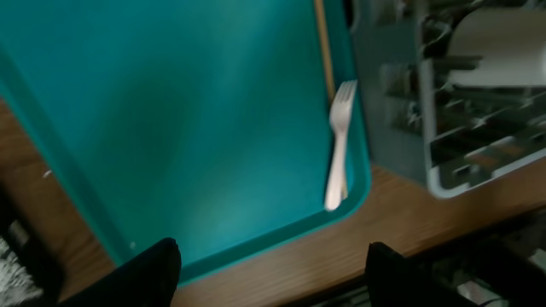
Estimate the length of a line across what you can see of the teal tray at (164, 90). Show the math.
True span ≈ 32.0 cm
Edge pixels: (34, 141), (364, 141)
Span in pixels = 364 − 34 = 330 px
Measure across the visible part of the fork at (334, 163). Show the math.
True span ≈ 15.5 cm
Edge pixels: (328, 210), (345, 82)
Span in pixels = √((345 − 328)² + (210 − 82)²) = 129 px
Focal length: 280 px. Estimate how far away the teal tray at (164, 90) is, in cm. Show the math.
Distance = focal length × true span / span in pixels = 280 × 32.0 / 330 = 27.2 cm
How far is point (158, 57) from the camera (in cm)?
25.1
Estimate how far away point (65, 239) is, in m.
0.288
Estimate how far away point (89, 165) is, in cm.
26.7
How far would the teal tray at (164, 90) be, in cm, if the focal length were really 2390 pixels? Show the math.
Distance = focal length × true span / span in pixels = 2390 × 32.0 / 330 = 231.8 cm
